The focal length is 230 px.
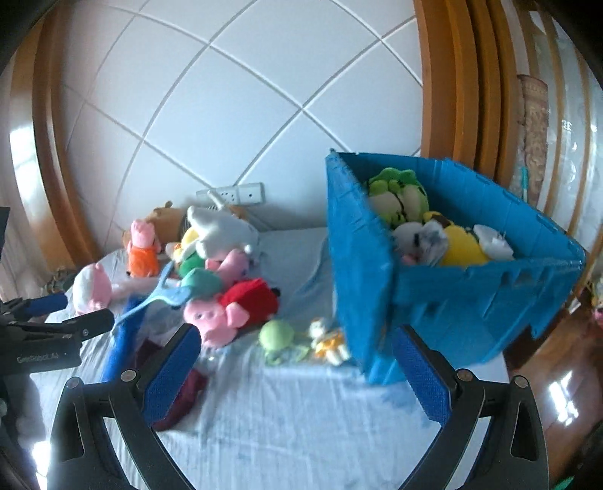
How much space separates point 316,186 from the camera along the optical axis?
831 millimetres

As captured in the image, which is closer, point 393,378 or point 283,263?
point 393,378

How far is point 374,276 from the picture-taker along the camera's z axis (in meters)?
0.20

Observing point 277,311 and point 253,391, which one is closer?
point 253,391

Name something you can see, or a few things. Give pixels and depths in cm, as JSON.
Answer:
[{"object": "blue crate", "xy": [452, 302], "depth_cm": 18.9}]

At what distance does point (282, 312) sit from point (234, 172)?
533 mm

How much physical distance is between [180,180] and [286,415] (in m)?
0.82

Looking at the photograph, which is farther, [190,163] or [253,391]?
[190,163]

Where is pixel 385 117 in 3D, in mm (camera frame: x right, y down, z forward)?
(316, -504, 688)

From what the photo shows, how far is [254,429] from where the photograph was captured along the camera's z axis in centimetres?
30.9

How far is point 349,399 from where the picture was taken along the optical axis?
347mm

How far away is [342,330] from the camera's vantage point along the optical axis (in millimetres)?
448

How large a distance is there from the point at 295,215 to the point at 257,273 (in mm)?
325

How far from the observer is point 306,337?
18.46 inches

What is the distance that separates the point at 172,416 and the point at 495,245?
64.0cm

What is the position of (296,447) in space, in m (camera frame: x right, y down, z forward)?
(-0.002, 0.305, 0.280)

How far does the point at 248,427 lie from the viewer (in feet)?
1.02

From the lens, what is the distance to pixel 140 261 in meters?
0.64
